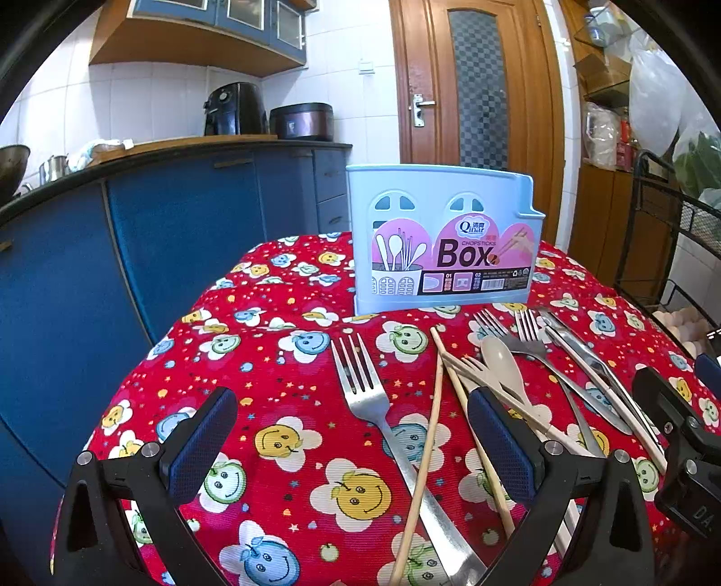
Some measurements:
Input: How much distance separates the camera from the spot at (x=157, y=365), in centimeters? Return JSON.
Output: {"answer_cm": 19.4}
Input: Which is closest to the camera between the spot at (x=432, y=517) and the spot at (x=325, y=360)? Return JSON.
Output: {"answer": "spot at (x=432, y=517)"}
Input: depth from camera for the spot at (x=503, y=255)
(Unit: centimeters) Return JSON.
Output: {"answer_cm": 22.7}
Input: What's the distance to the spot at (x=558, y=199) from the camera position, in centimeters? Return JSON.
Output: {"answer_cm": 106.9}
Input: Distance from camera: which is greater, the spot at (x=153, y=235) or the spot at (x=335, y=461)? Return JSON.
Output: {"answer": "spot at (x=153, y=235)"}
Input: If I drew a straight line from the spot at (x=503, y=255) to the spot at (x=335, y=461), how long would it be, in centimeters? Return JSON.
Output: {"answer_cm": 21.7}
